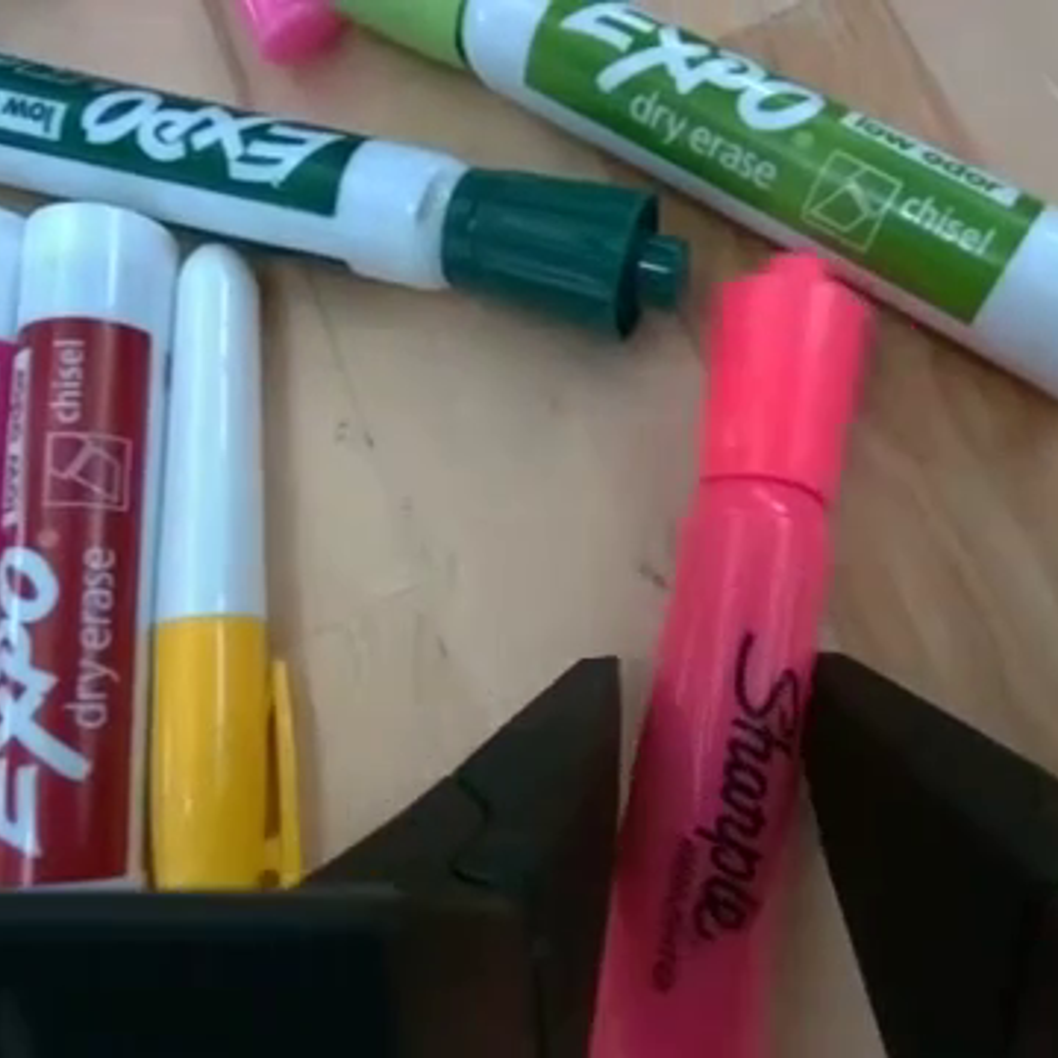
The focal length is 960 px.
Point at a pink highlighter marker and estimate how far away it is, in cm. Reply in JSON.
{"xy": [718, 762], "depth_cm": 9.5}
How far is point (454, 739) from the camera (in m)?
0.115
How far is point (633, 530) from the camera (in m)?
0.118
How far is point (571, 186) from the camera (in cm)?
11.6
